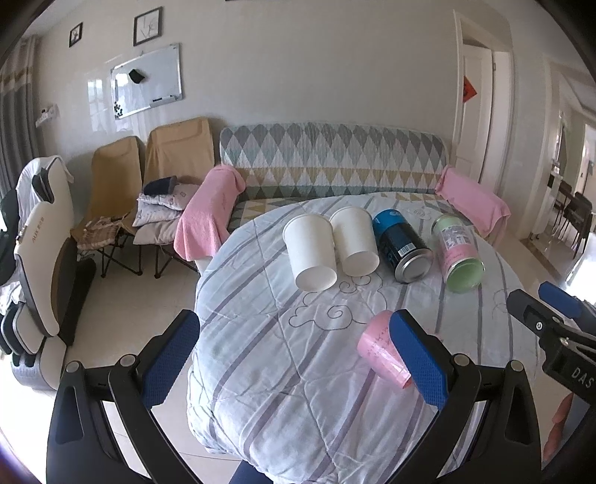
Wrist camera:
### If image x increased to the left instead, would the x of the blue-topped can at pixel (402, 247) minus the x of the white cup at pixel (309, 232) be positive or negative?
negative

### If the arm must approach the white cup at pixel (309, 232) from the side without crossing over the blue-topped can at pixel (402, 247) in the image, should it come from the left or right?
left

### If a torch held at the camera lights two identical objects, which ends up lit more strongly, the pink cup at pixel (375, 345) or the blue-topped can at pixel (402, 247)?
the pink cup

